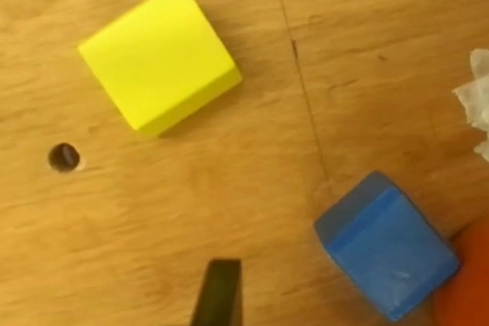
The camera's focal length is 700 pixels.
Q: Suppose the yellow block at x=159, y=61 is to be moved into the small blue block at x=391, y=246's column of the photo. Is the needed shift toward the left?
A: No.
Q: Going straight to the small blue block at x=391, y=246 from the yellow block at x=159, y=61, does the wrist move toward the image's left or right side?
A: Right.
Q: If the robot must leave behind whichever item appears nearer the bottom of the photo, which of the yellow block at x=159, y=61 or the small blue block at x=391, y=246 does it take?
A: The yellow block.
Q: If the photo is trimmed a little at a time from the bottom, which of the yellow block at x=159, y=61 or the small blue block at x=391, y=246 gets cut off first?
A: The small blue block.
